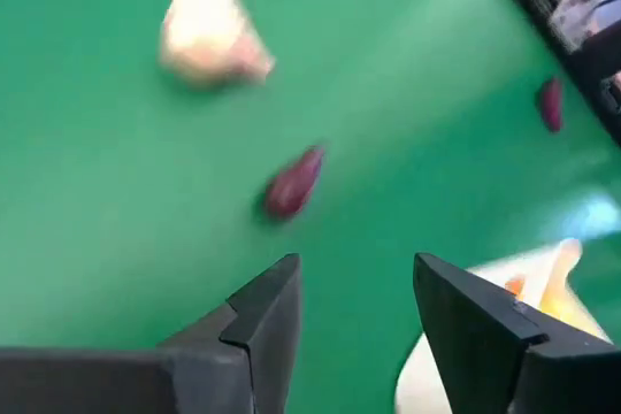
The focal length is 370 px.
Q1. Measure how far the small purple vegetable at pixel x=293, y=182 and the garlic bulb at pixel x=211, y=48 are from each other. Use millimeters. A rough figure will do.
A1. approx 83 millimetres

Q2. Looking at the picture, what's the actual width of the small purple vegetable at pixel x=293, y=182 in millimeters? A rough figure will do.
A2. It's about 23 millimetres across.

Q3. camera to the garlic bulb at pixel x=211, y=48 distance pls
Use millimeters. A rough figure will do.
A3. It's 196 millimetres away.

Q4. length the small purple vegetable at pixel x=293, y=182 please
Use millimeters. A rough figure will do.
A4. Looks like 44 millimetres.

